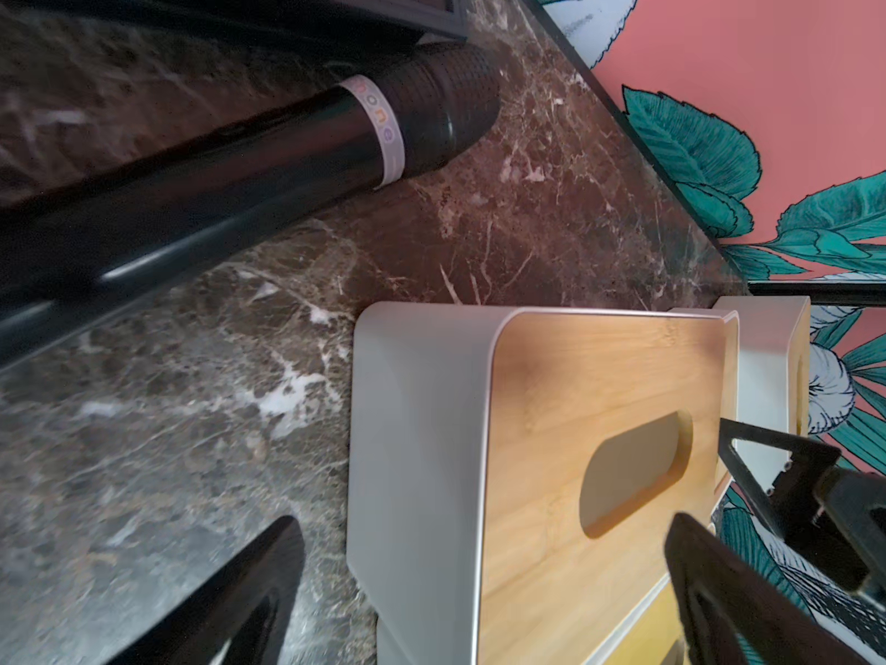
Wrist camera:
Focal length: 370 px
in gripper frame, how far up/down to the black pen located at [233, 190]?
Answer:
Go 70 mm up.
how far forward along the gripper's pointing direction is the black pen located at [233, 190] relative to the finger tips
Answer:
About 56 mm, forward only.
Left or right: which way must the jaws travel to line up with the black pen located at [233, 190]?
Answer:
Left, no doubt.
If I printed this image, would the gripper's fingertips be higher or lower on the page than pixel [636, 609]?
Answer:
In the image, the gripper's fingertips appear higher than pixel [636, 609].
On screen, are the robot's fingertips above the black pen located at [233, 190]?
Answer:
No.
